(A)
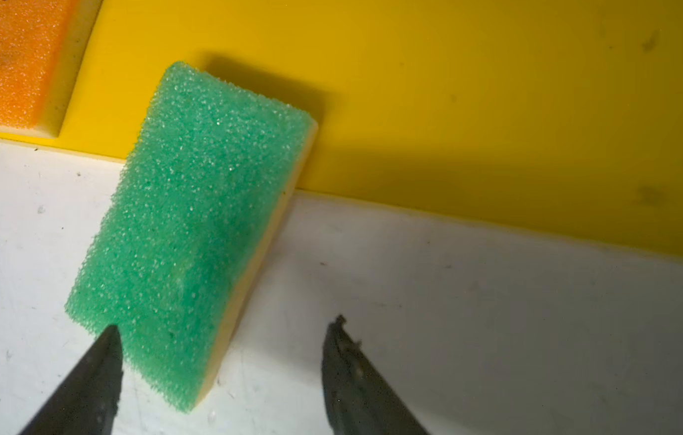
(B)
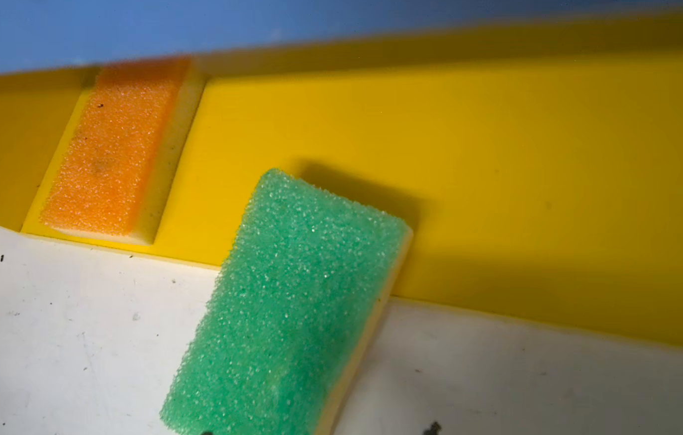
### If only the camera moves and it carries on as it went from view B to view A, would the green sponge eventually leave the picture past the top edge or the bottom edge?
The top edge

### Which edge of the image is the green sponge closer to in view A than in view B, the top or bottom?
Top

